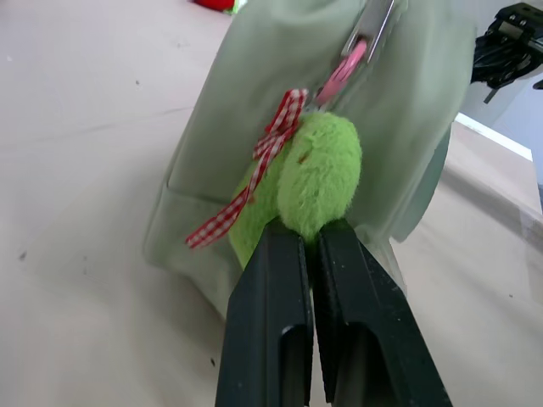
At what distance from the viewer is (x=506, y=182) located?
1.580 feet

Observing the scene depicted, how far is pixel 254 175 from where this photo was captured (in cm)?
10.2

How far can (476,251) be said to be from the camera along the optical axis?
0.308 metres

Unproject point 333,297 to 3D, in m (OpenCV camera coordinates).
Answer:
(0.011, 0.018, 0.063)

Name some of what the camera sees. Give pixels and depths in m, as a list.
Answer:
- green plush keychain (318, 174): 0.080 m

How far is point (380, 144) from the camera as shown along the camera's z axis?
110mm

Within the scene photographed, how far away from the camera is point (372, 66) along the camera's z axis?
0.109 meters

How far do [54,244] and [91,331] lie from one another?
53 mm

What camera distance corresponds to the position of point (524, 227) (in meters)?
0.384

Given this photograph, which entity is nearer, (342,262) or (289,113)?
(342,262)

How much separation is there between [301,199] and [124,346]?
0.125 metres

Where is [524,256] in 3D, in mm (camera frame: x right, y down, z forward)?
(252, 55, 331)

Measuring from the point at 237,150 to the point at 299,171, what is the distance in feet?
0.146

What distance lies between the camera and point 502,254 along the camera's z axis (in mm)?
320

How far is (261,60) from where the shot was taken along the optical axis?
10.9cm

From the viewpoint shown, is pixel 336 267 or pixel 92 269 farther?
pixel 92 269

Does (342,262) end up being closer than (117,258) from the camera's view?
Yes

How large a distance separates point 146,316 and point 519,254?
13.86 inches
